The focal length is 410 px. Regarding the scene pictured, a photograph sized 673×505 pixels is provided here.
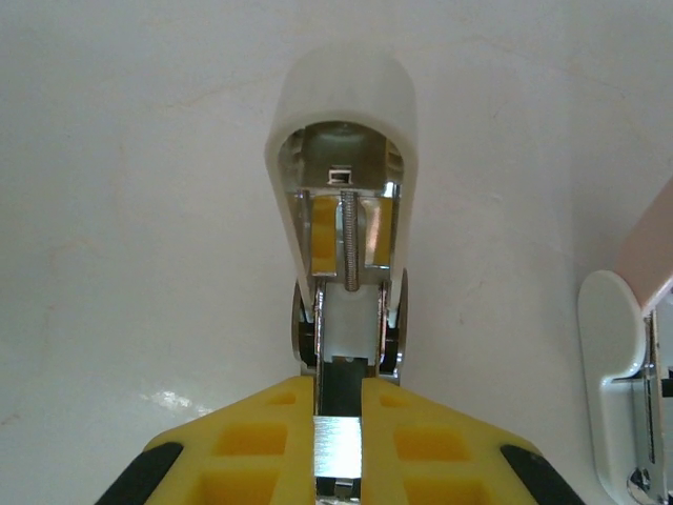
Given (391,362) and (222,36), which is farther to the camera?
(222,36)

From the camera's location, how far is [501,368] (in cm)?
11.5

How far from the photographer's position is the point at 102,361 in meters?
0.127

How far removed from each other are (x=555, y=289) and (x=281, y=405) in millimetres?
83

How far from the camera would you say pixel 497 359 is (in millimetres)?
115

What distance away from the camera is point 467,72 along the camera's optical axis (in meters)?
0.121

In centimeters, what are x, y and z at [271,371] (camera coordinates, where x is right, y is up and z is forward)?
(-1.8, -3.5, 12.1)

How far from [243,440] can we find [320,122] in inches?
2.14

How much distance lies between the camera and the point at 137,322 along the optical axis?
126mm

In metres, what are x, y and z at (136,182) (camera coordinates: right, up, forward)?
(-0.062, 0.022, 0.129)

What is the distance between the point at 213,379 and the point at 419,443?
7.2cm

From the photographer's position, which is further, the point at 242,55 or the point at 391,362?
the point at 242,55

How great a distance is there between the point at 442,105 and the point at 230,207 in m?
0.070

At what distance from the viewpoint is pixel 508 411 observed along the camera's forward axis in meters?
0.114

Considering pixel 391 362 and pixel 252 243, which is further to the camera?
pixel 252 243

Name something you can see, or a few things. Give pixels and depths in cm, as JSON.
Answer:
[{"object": "shiny staple strip", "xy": [338, 449], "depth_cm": 8.6}, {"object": "stapler", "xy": [342, 138], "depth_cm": 6.1}, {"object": "pale table", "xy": [126, 209], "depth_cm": 12.9}]

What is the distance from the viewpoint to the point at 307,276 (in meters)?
0.089

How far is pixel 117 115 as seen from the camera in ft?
0.430
